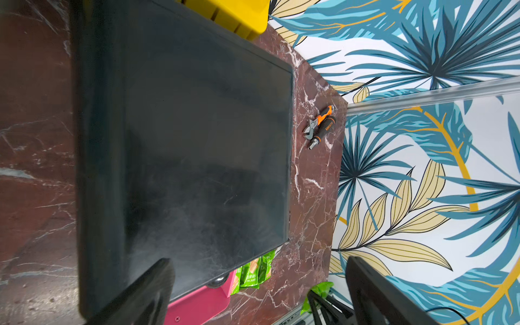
(1) How far is the green packet at (264, 272) laterally from where the fingertips are?
Solution: Right: 0.013 m.
(2) Give the along-axis distance from the fingertip plane to the green packet at (264, 272).
Solution: 0.210 m.
